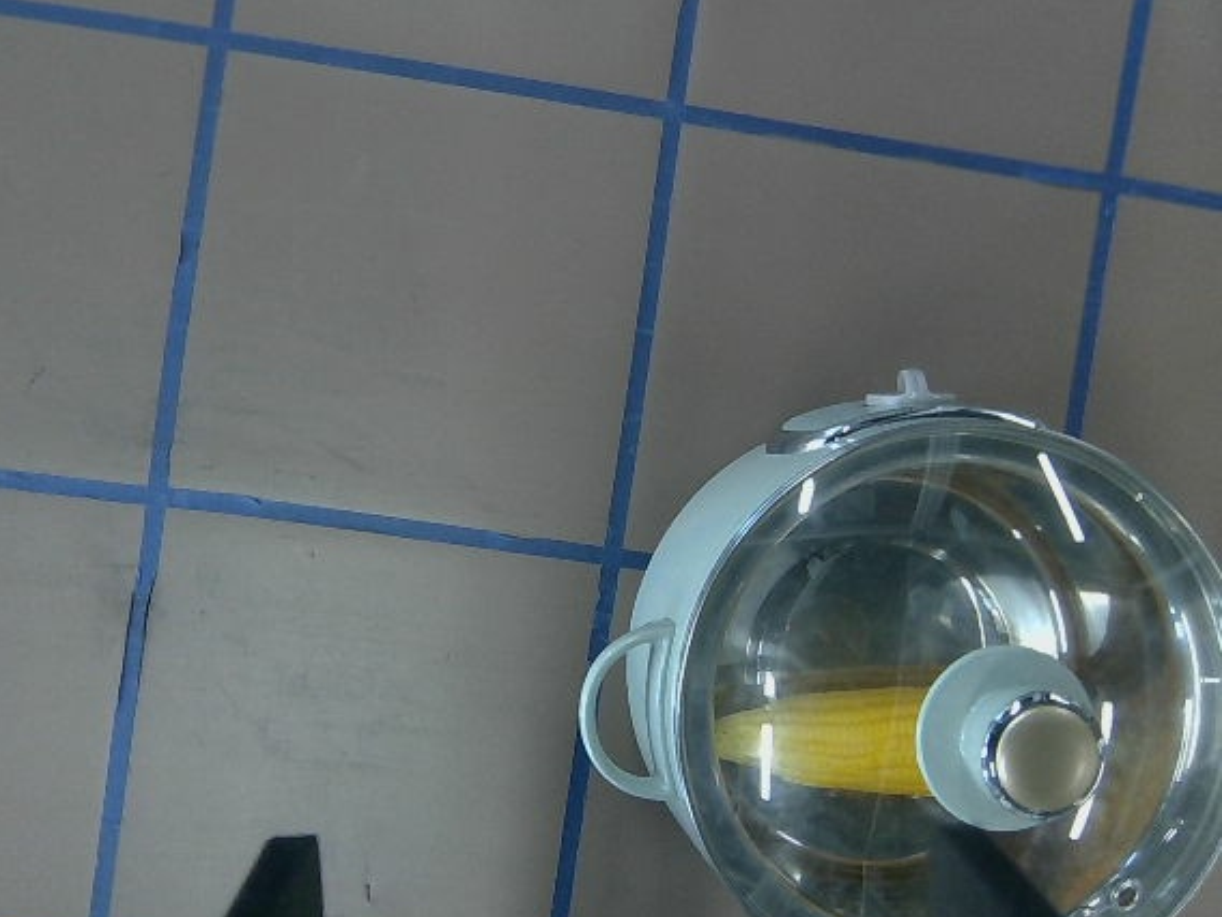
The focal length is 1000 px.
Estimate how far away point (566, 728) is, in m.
0.533
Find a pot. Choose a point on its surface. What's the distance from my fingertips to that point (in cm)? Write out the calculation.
Where the fingertips would meet: pixel (616, 854), depth ≈ 16.0 cm
Pot: pixel (706, 621), depth ≈ 39.9 cm
Ahead = object depth - fingertip depth = 39.9 - 16.0 = 23.9 cm
Right of the fingertips ≈ 5.4 cm
Down from the fingertips ≈ -0.6 cm
Straight-line distance = √(ahead² + right² + down²) = √(23.9² + 5.4² + (-0.6)²) = 24.5 cm
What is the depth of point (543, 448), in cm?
52.9
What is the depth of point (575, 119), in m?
0.526
